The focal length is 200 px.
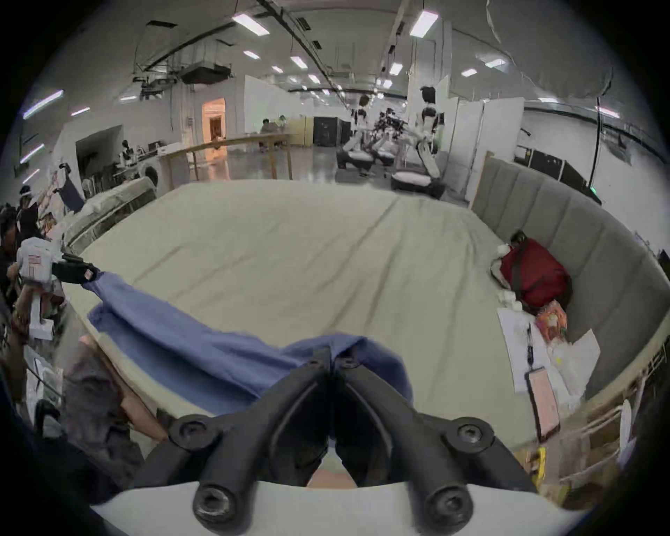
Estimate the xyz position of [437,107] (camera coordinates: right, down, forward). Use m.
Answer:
(1.200, -1.895, 1.608)

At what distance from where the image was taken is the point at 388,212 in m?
0.75

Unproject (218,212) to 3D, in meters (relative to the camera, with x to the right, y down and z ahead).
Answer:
(-0.469, -0.225, 0.687)

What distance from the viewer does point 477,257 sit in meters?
0.54

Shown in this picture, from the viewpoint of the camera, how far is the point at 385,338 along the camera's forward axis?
311 mm

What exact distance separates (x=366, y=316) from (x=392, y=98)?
8.50m

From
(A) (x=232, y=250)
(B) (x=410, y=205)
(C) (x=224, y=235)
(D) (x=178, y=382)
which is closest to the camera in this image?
(D) (x=178, y=382)

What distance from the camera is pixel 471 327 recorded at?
1.075 feet

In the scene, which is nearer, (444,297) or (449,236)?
(444,297)

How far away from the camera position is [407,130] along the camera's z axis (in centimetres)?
180.3

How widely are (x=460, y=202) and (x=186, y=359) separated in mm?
3422

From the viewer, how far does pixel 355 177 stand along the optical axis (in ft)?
10.24

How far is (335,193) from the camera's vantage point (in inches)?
35.33

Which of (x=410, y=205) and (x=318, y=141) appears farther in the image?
(x=318, y=141)

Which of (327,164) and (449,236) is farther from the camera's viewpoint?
(327,164)

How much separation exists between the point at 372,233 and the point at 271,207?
40.6 centimetres

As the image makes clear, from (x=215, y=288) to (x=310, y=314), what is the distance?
21.4 centimetres

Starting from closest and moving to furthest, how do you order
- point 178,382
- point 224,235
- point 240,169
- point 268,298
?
point 178,382 → point 268,298 → point 224,235 → point 240,169

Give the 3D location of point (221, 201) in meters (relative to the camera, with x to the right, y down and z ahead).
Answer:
(-0.526, -0.311, 0.785)

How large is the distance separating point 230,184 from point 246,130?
6498mm

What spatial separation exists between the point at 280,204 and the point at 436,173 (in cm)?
224.4

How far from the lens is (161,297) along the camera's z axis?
325 mm

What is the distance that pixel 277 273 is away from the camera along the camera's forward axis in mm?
422
